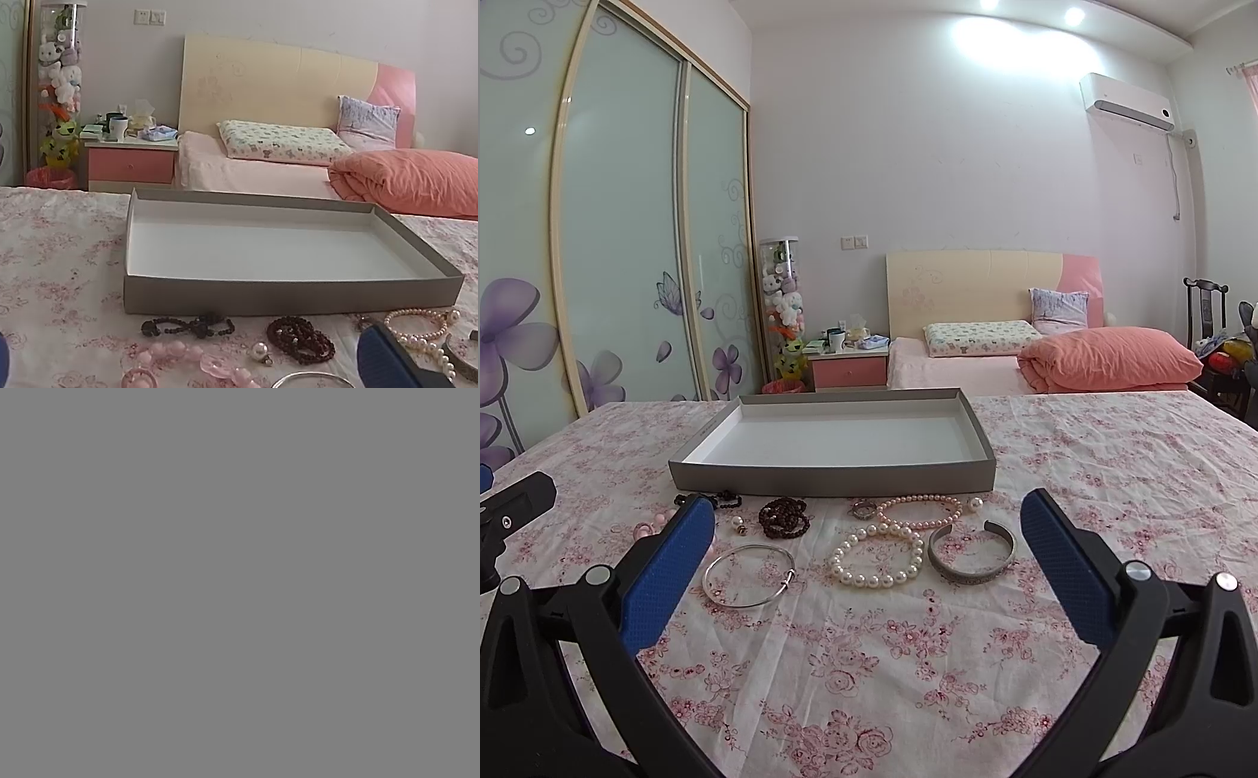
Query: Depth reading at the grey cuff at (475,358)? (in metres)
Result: About 0.30 metres.
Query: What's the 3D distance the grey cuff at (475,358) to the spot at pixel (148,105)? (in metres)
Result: About 2.06 metres.
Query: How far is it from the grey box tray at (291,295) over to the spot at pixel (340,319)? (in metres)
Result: About 0.06 metres.
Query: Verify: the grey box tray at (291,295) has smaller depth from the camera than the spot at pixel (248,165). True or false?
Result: True.
